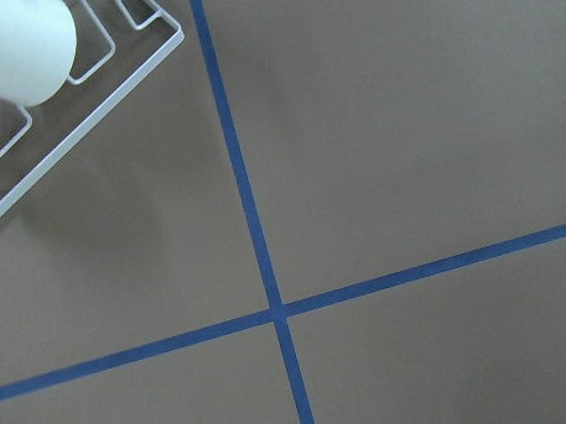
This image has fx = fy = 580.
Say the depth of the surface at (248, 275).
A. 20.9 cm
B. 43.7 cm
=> B
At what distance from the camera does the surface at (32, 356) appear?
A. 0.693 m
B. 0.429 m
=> B
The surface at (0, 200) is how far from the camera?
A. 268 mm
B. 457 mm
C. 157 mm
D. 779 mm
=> B
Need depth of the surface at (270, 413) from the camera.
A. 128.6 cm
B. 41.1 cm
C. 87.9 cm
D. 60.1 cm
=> B
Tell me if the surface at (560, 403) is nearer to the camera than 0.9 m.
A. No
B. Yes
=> B
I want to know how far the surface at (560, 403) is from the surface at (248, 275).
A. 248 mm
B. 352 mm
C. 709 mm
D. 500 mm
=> A
